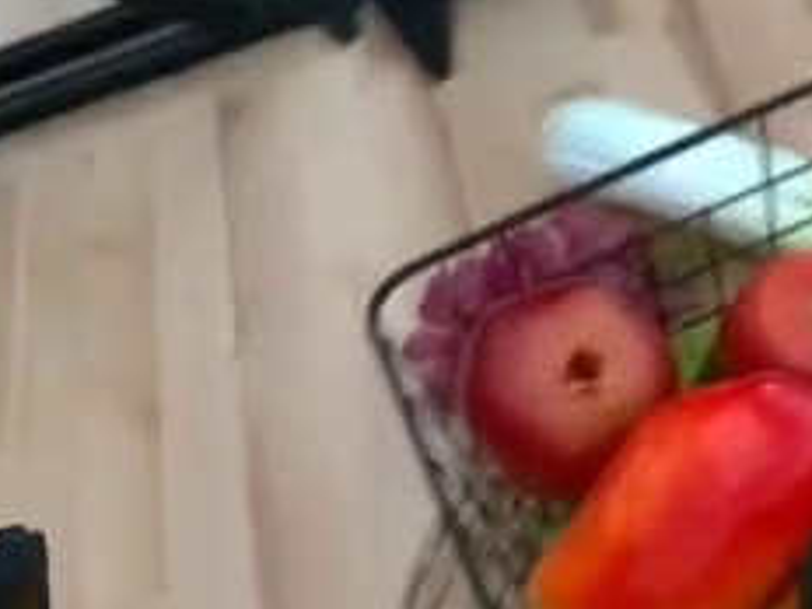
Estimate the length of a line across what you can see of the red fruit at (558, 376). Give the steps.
Actual size: about 7.3 cm
Edges: (487, 457), (626, 299)
Size in the image = sqrt((626 - 487)^2 + (457 - 299)^2) = 210 px
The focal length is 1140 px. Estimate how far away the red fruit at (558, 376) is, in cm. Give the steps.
Depth = focal length * actual size / size in the image = 1140 * 7.3 / 210 = 39.6 cm
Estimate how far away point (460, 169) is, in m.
0.64
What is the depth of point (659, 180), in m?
0.54
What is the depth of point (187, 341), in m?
0.63
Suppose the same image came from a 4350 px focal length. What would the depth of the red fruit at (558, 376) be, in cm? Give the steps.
Depth = focal length * actual size / size in the image = 4350 * 7.3 / 210 = 151.2 cm
